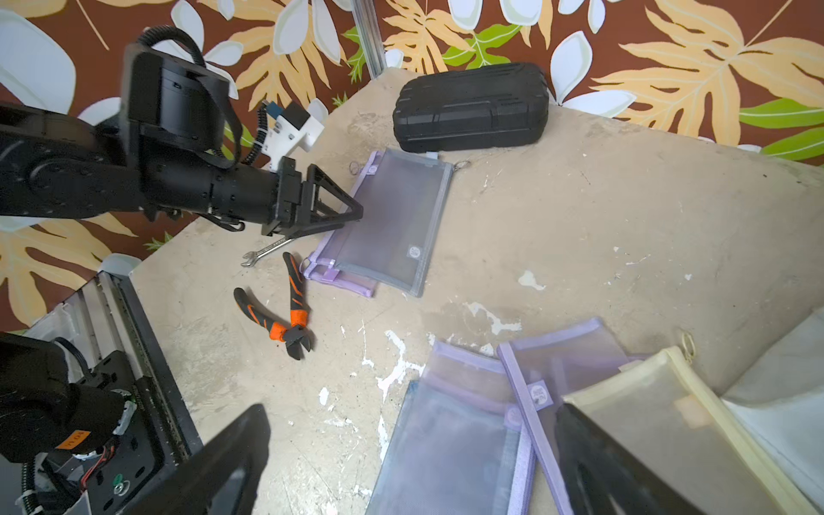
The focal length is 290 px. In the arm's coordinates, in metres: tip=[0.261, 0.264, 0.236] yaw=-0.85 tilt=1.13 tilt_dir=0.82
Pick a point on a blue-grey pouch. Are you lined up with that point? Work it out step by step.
Blue-grey pouch: at (446, 449)
Going straight down, the gripper lands at: (458, 466)
Gap right in the picture ≈ -0.009 m
Gap up in the picture ≈ 0.012 m
Picture right, in the arm's axes = (cos(yaw), sin(yaw)) = (cos(-0.85), sin(-0.85)) = (0.660, -0.751)
Picture up, in the arm's axes = (-sin(yaw), cos(yaw)) = (0.751, 0.660)
Move = gap right · picture right + gap up · picture up = -0.009 · (0.660, -0.751) + 0.012 · (0.751, 0.660) = (0.003, 0.015) m
Goal = tip + move = (0.261, 0.264) + (0.003, 0.015) = (0.264, 0.279) m
Length of the move = √(0.003² + 0.015²) = 0.015 m
Lined up (within 0.02 m)? 0.015 < 0.02, so yes
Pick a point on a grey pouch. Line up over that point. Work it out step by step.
Grey pouch: at (397, 222)
Going straight down, the gripper lands at: (458, 466)
Gap right in the picture ≈ -0.064 m
Gap up in the picture ≈ 0.286 m
Picture right, in the arm's axes = (cos(yaw), sin(yaw)) = (cos(-0.85), sin(-0.85)) = (0.660, -0.751)
Picture up, in the arm's axes = (-sin(yaw), cos(yaw)) = (0.751, 0.660)
Move = gap right · picture right + gap up · picture up = -0.064 · (0.660, -0.751) + 0.286 · (0.751, 0.660) = (0.173, 0.237) m
Goal = tip + move = (0.261, 0.264) + (0.173, 0.237) = (0.434, 0.501) m
Length of the move = √(0.173² + 0.237²) = 0.293 m
Lined up before the move (within 0.02 m)? 0.293 ≥ 0.02, so no
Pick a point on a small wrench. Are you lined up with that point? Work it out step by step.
Small wrench: at (262, 253)
Going straight down, the gripper lands at: (458, 466)
Gap right in the picture ≈ -0.287 m
Gap up in the picture ≈ 0.267 m
Picture right, in the arm's axes = (cos(yaw), sin(yaw)) = (cos(-0.85), sin(-0.85)) = (0.660, -0.751)
Picture up, in the arm's axes = (-sin(yaw), cos(yaw)) = (0.751, 0.660)
Move = gap right · picture right + gap up · picture up = -0.287 · (0.660, -0.751) + 0.267 · (0.751, 0.660) = (0.011, 0.392) m
Goal = tip + move = (0.261, 0.264) + (0.011, 0.392) = (0.272, 0.656) m
Length of the move = √(0.011² + 0.392²) = 0.392 m
Lined up (within 0.02 m)? 0.392 ≥ 0.02, so no
